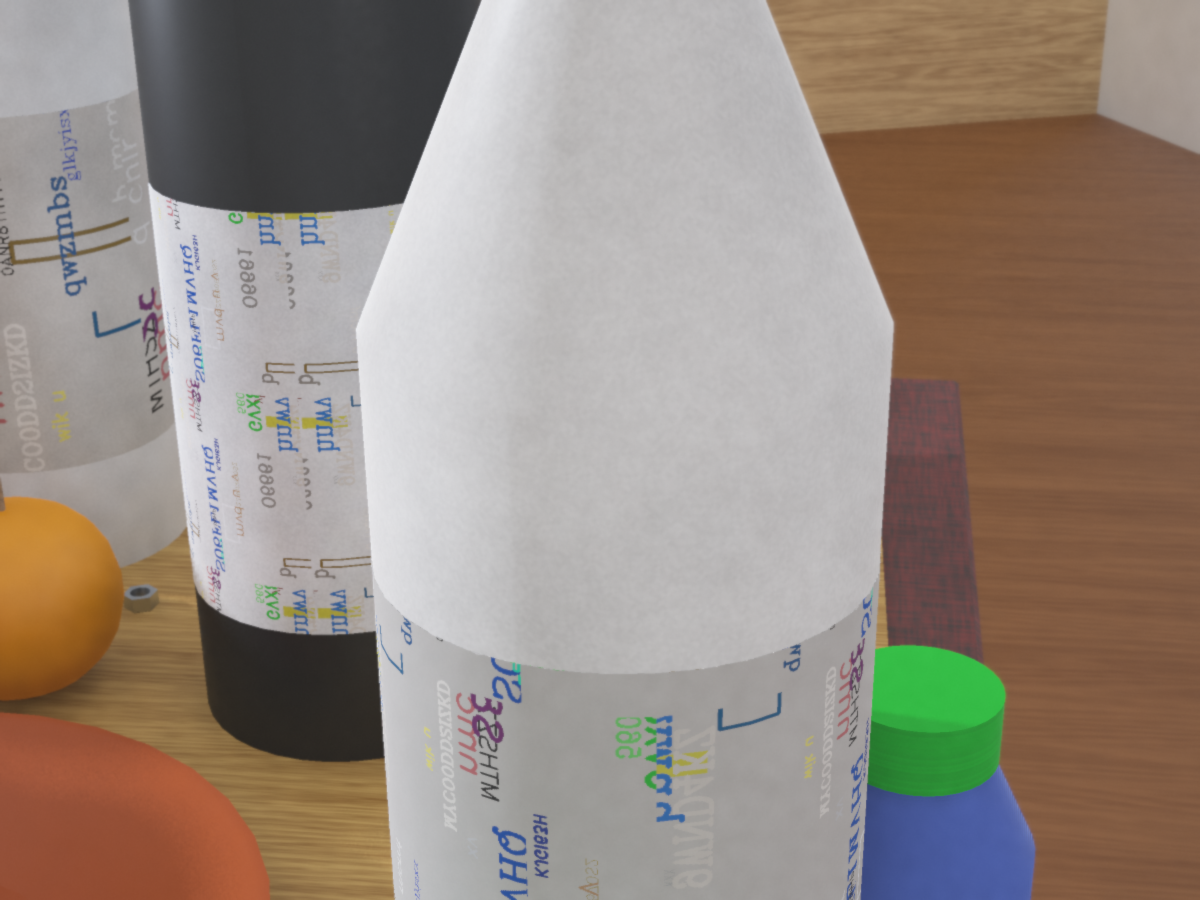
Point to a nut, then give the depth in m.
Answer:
(141, 598), 0.557 m

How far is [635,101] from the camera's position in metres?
0.214

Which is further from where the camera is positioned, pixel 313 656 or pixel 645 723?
pixel 313 656

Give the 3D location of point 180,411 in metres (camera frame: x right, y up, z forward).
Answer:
(-0.111, 0.010, 0.462)

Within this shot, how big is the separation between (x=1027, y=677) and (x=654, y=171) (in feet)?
5.832

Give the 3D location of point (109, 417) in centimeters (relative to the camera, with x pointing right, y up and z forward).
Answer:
(-16.0, 1.1, 56.9)

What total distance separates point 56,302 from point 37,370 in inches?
0.91

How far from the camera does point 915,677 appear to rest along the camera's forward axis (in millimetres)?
315

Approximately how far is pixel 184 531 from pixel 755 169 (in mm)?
434

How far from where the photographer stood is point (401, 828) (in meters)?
0.263

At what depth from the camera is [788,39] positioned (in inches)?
165.59

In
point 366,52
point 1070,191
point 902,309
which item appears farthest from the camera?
point 1070,191

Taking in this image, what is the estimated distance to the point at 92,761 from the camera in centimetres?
44.5

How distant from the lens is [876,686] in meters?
0.312

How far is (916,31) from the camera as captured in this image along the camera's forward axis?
428.5 centimetres

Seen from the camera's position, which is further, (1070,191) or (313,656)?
(1070,191)

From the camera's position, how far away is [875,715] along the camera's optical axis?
0.994 feet

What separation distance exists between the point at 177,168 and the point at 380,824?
0.572 ft
